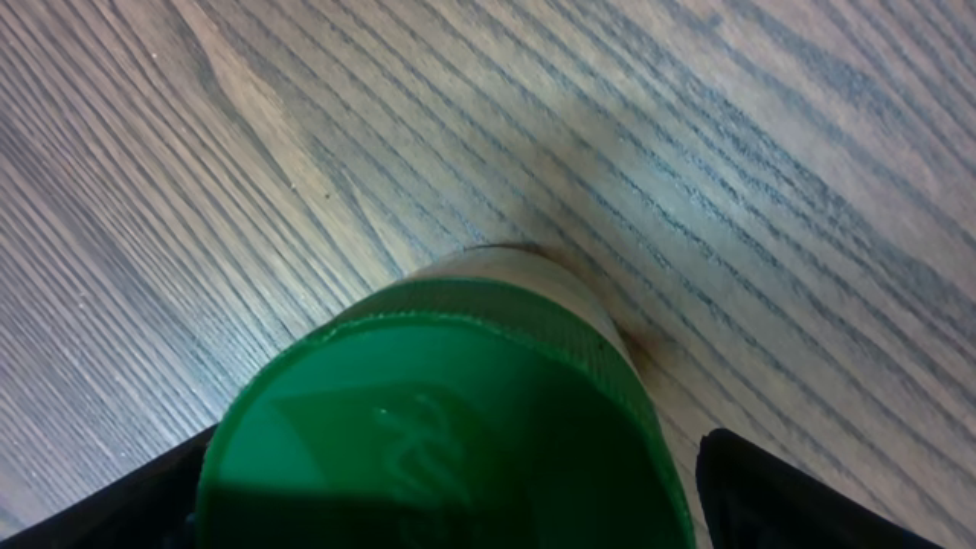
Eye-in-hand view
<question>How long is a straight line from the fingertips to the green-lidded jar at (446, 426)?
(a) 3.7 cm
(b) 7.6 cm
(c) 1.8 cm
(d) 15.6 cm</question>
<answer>(a)</answer>
